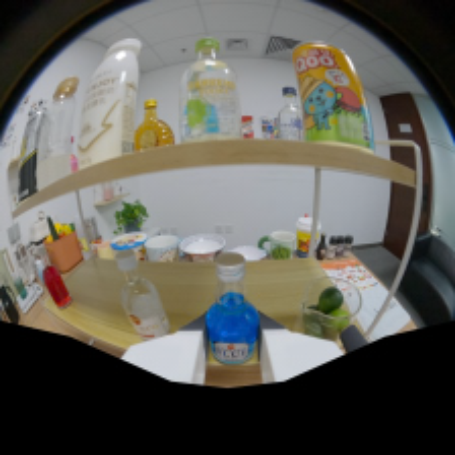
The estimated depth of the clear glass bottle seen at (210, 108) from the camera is 0.080 m.
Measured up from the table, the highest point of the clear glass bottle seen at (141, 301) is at 0.097 m.
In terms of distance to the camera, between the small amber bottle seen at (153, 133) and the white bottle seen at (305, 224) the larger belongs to the white bottle.
